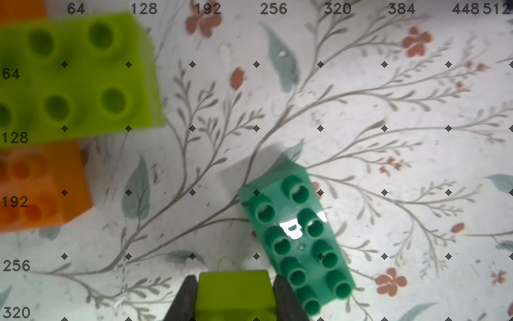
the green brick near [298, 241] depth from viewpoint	9.5 cm
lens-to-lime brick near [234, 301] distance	7.4 cm
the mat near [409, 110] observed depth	11.4 cm
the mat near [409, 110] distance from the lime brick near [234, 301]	11.7 cm
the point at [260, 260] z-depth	11.4 cm
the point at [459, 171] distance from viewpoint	12.2 cm
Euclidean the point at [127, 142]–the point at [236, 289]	7.9 cm
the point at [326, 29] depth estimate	10.4 cm
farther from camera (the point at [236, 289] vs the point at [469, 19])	the point at [469, 19]
